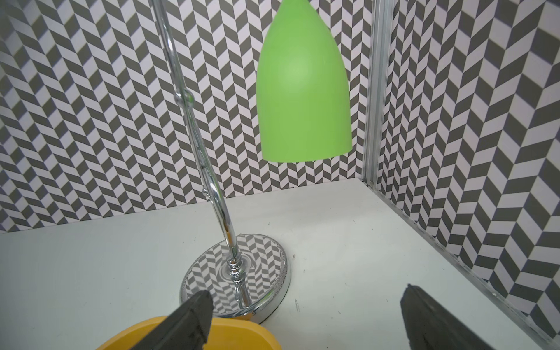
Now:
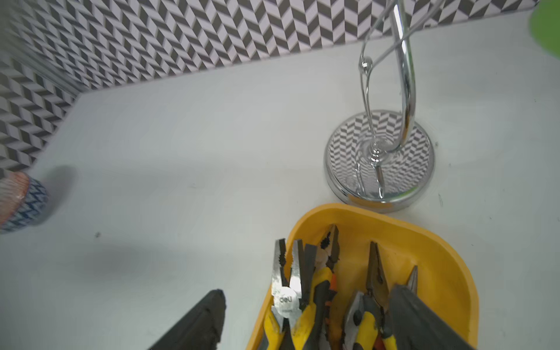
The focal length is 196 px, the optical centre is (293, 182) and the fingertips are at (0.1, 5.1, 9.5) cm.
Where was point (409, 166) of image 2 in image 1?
[265, 274]
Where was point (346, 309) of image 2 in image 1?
out of view
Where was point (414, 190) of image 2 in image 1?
[269, 295]
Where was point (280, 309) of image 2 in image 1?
out of view
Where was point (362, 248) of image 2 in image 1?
out of view
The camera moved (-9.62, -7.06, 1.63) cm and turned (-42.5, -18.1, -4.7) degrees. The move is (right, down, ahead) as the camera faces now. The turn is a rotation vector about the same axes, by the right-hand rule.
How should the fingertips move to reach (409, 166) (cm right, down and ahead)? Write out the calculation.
Same point in image 1: (265, 274)
Lens distortion: small
Without the rotation = (265, 274) rotated by (42.5, 18.1, 4.7) degrees = (329, 120)
Disparity in x = 329 − 409 = -80 px
Pixels from centre = 329 − 293 = 36 px
Depth = (focal length × move right − pixels from centre × move ahead) ÷ disparity = (196 × (-9.62) − 36 × 1.63) ÷ (-80) = (-1885.52 − 58.68) ÷ (-80) = -1944.2 ÷ (-80) = 24.3 cm
Right of the camera = (x − centre x) × depth ÷ focal length = (409 − 293) × 24.3 ÷ 196 = 14.4 cm
Down from the camera = (y − centre y) × depth ÷ focal length = (166 − 182) × 24.3 ÷ 196 = -2.0 cm
Offset = (right, down, depth) − fingertips = (14.4, -2.0, 24.3) − (0.1, 5.1, 9.5) = (14.3, -7.1, 14.8) cm
Between the fingers? no
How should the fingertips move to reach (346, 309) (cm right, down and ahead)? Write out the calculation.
Same point in image 1: out of view, so can't triangulate
Depth ≈ 20.0 cm
Right of the camera ≈ 5.3 cm
Down from the camera ≈ 12.1 cm
Offset = (right, down, depth) − fingertips = (5.3, 12.1, 20.0) − (0.1, 5.1, 9.5) = (5.2, 7.0, 10.5) cm
Between the fingers? no
